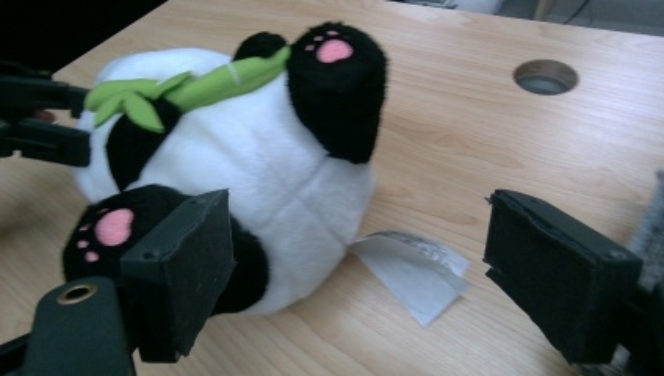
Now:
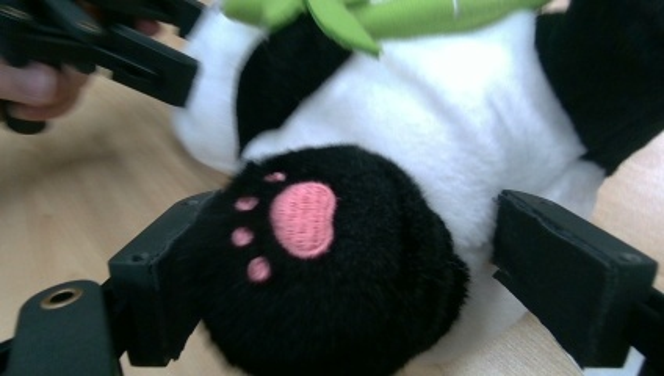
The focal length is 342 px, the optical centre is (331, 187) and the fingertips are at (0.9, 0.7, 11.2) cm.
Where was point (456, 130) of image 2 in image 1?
[232, 159]
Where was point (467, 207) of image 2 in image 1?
[247, 203]
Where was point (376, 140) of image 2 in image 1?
[187, 175]
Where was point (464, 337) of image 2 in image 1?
[289, 286]
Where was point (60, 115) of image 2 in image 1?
out of view
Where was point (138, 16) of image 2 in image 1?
[35, 108]
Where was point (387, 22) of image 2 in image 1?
[194, 99]
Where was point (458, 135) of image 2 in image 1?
[234, 161]
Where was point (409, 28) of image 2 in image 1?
[210, 100]
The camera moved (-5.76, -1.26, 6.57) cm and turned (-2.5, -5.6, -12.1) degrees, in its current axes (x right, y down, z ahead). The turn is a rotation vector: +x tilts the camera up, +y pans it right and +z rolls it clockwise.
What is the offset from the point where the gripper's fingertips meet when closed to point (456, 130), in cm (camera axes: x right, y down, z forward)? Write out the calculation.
In image 1: (232, 159)
Lens distortion: small
Without the rotation = (232, 159) rotated by (2.5, 5.6, 12.1) degrees = (276, 128)
Disparity in x = 276 − 456 = -180 px
Pixels from centre = 276 − 331 = -55 px
Depth = (focal length × move right − pixels from centre × move ahead) ÷ disparity = (342 × (-5.76) − (-55) × 6.57) ÷ (-180) = (-1969.92 − (-361.35)) ÷ (-180) = -1608.57 ÷ (-180) = 8.9 cm
Right of the camera = (x − centre x) × depth ÷ focal length = (456 − 331) × 8.9 ÷ 342 = 3.3 cm
Down from the camera = (y − centre y) × depth ÷ focal length = (130 − 187) × 8.9 ÷ 342 = -1.5 cm
Offset = (right, down, depth) − fingertips = (3.3, -1.5, 8.9) − (0.9, 0.7, 11.2) = (2.4, -2.2, -2.3) cm
Between the fingers? no
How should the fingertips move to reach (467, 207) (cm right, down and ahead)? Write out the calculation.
In image 1: (247, 203)
Lens distortion: small
Without the rotation = (247, 203) rotated by (2.5, 5.6, 12.1) degrees = (282, 174)
Disparity in x = 282 − 467 = -185 px
Pixels from centre = 282 − 331 = -49 px
Depth = (focal length × move right − pixels from centre × move ahead) ÷ disparity = (342 × (-5.76) − (-49) × 6.57) ÷ (-185) = (-1969.92 − (-321.93)) ÷ (-185) = -1647.99 ÷ (-185) = 8.9 cm
Right of the camera = (x − centre x) × depth ÷ focal length = (467 − 331) × 8.9 ÷ 342 = 3.5 cm
Down from the camera = (y − centre y) × depth ÷ focal length = (207 − 187) × 8.9 ÷ 342 = 0.5 cm
Offset = (right, down, depth) − fingertips = (3.5, 0.5, 8.9) − (0.9, 0.7, 11.2) = (2.6, -0.2, -2.3) cm
Between the fingers? maybe
